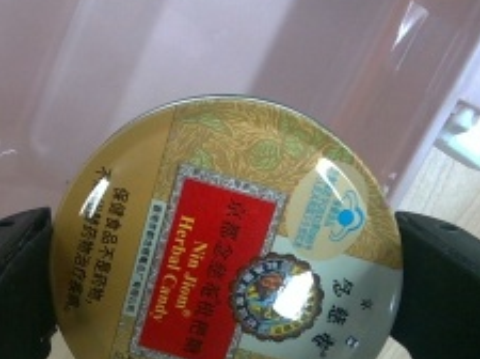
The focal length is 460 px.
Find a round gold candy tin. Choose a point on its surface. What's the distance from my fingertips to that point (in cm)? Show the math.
Where the fingertips would meet: at (216, 255), depth: about 11.4 cm
Round gold candy tin: at (229, 274), depth: about 8.7 cm
Ahead = object depth - fingertip depth = 8.7 - 11.4 = -2.7 cm
Right of the fingertips: about 0.0 cm
Down from the fingertips: about 0.2 cm
Straight-line distance = sqrt(ahead^2 + right^2 + down^2) = sqrt((-2.7)^2 + 0.0^2 + 0.2^2) = 2.7 cm
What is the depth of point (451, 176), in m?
0.229
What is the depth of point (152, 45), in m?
0.235
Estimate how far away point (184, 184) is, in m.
0.085
